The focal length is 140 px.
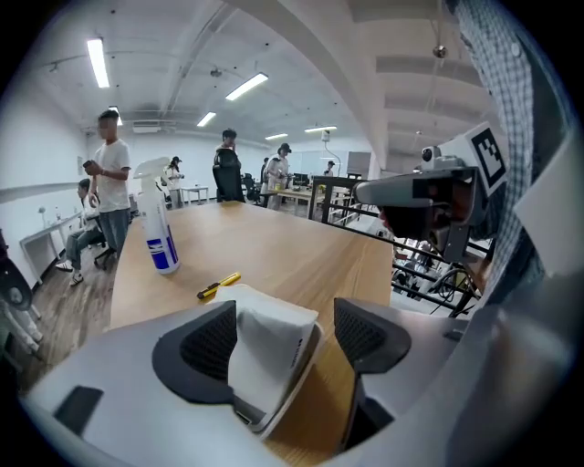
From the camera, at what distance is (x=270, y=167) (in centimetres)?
260.5

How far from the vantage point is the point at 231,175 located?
114.7 centimetres

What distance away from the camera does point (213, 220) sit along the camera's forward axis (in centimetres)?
64.3

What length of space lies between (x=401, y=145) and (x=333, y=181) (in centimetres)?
624.8

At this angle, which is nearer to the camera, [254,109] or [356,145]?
[254,109]

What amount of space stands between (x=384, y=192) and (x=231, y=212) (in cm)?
83.1

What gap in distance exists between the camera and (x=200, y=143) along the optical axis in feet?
13.960

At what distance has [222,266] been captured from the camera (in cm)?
31.6

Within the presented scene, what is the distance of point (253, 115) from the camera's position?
13.433 ft

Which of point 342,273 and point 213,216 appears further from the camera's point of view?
point 213,216

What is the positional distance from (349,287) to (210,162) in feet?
21.127

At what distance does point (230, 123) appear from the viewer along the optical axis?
4.436 m

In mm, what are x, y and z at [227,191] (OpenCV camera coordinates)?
(-644, -422, 1308)

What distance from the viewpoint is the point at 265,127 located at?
4.989m

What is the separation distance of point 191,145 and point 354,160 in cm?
626.7

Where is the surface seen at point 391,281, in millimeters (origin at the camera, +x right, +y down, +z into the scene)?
(261, 126, 300)

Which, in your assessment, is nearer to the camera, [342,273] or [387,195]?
[387,195]
